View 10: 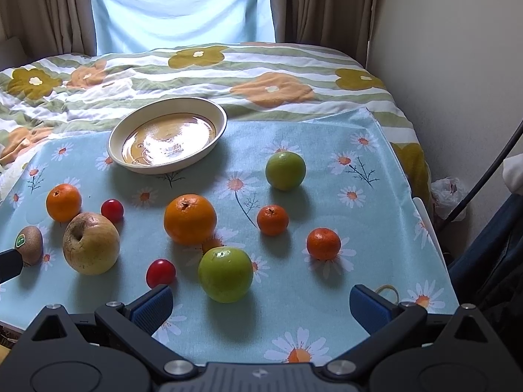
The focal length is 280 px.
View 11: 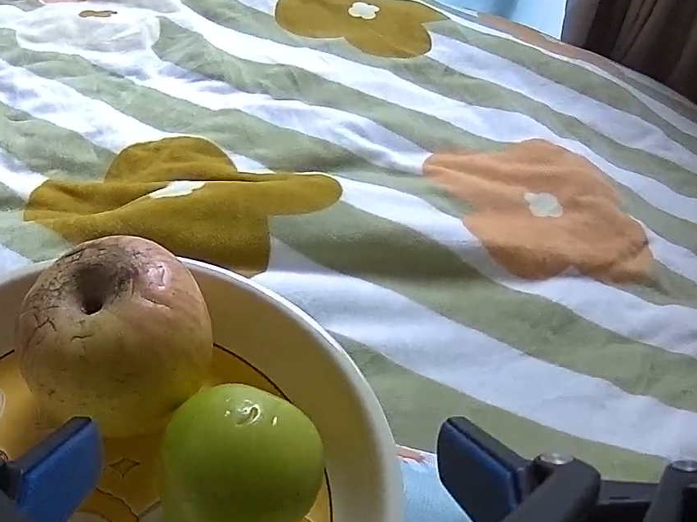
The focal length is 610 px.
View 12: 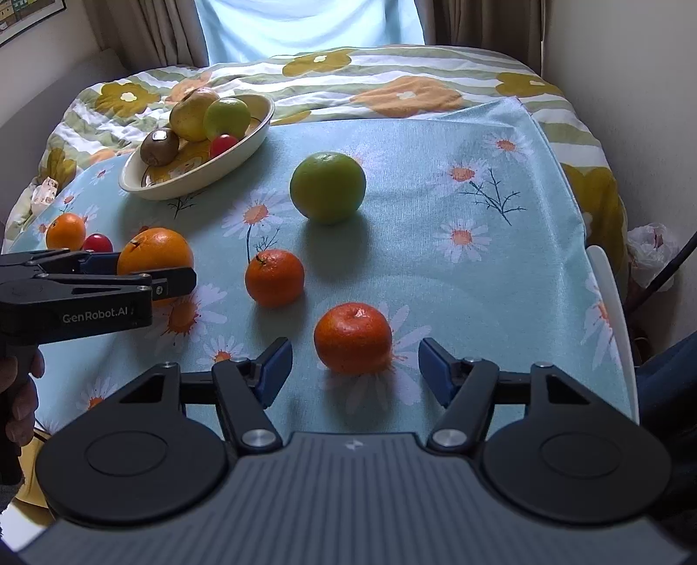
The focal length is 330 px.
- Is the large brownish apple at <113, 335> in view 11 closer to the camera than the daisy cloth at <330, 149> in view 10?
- Yes.
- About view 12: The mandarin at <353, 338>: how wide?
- 36 millimeters.
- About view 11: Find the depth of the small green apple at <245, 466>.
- 175 millimeters.
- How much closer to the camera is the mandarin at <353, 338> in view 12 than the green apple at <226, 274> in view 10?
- 108 millimeters.
